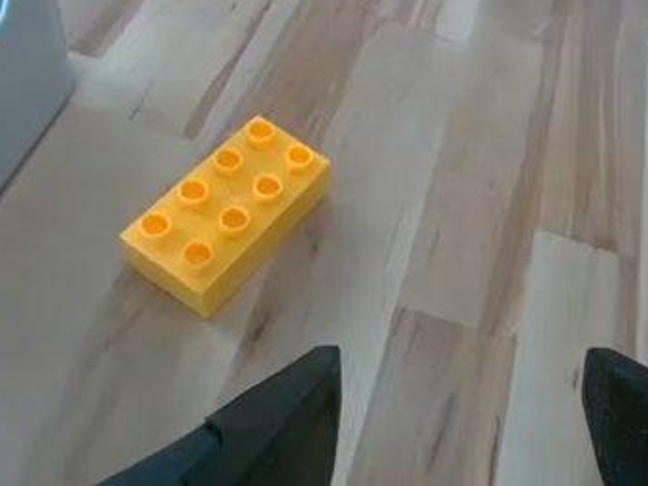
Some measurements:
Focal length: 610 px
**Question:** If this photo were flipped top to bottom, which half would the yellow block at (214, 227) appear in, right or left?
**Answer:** left

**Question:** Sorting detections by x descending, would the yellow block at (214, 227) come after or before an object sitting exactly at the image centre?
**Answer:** after

